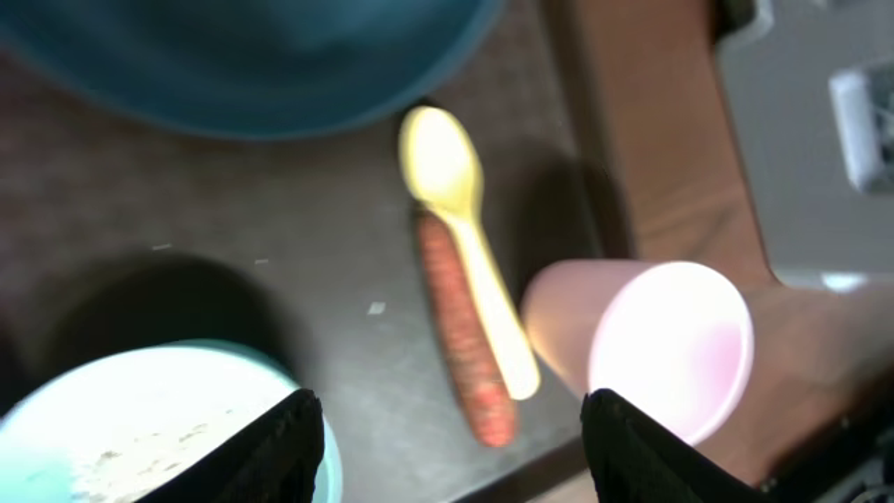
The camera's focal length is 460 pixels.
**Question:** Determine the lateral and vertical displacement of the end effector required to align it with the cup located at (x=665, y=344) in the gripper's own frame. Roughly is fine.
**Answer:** Right by 4 in / down by 2 in.

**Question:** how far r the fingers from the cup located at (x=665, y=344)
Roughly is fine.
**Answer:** 6 in.

